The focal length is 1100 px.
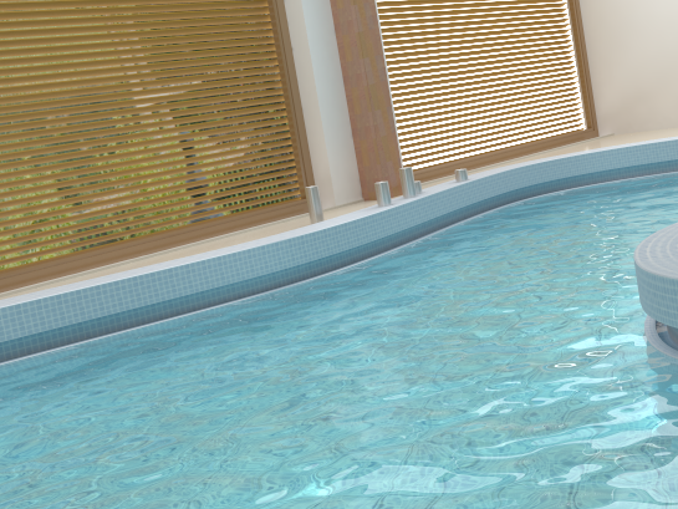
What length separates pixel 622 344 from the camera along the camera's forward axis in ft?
15.3

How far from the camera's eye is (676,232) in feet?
17.1

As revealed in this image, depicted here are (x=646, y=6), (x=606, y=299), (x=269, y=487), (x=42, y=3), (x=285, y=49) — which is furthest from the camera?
(x=646, y=6)

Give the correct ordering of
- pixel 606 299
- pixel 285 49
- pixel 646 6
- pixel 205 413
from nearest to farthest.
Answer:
pixel 205 413, pixel 606 299, pixel 285 49, pixel 646 6

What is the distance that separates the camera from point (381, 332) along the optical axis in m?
5.77

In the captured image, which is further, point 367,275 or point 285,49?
point 285,49

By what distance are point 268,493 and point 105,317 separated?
379 cm

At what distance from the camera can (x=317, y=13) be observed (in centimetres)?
1025

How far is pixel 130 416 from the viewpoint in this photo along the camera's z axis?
500 centimetres

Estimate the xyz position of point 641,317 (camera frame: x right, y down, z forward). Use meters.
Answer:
(1.40, 0.30, 5.05)

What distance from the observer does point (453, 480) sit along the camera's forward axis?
3430 mm

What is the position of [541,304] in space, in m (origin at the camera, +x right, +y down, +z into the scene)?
(1.06, 0.26, 5.75)

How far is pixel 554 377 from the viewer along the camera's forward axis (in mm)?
4344

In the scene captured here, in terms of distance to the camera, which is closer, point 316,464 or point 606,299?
point 316,464

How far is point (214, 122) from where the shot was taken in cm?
992

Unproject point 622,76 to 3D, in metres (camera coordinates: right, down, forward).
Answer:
(3.65, -2.29, 13.86)

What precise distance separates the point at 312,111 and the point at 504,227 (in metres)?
2.35

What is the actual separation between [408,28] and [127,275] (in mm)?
5740

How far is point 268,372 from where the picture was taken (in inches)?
210

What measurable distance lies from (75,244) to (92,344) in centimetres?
212

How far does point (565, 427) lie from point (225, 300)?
4.22 meters

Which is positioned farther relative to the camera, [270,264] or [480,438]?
[270,264]

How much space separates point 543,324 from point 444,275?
1909 mm
